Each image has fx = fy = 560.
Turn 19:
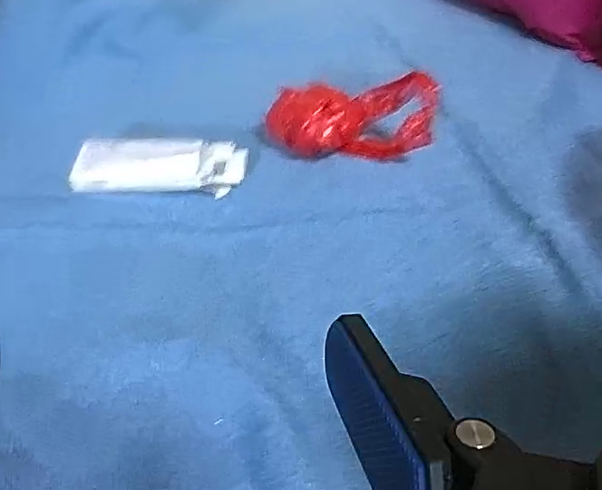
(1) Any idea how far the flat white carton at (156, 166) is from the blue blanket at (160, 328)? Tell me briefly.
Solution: About 14.3 cm.
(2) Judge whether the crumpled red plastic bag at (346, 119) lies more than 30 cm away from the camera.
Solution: Yes.
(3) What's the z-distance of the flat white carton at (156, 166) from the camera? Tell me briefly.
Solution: Depth: 41.5 cm.
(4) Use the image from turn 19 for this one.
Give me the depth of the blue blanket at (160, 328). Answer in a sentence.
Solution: That's 32.9 cm.
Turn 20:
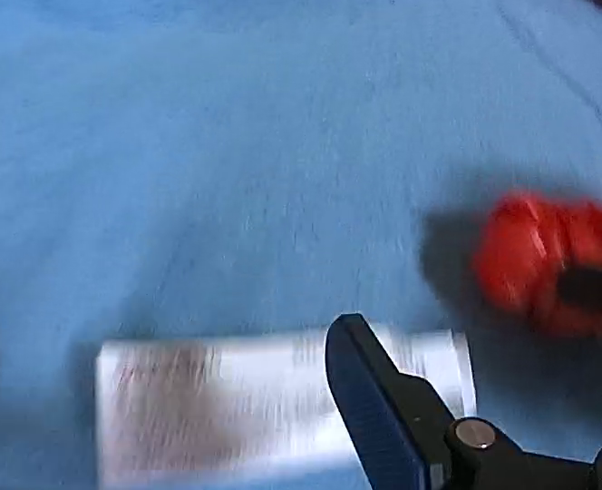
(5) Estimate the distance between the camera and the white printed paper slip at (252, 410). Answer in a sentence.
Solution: Its depth is about 17.1 cm.
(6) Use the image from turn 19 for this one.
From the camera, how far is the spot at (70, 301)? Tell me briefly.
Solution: Depth: 34.3 cm.
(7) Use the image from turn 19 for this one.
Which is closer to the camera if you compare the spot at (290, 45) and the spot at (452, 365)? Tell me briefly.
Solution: Closer: the spot at (452, 365)
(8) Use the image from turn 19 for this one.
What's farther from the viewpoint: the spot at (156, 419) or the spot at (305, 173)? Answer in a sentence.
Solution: The spot at (305, 173), it's more distant.
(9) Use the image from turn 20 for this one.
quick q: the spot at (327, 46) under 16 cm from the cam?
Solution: No.
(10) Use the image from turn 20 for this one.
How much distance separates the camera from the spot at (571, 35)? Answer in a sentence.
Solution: I'd say 38.7 cm.
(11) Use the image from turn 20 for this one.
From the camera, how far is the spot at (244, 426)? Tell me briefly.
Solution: Somewhere near 16.8 cm.
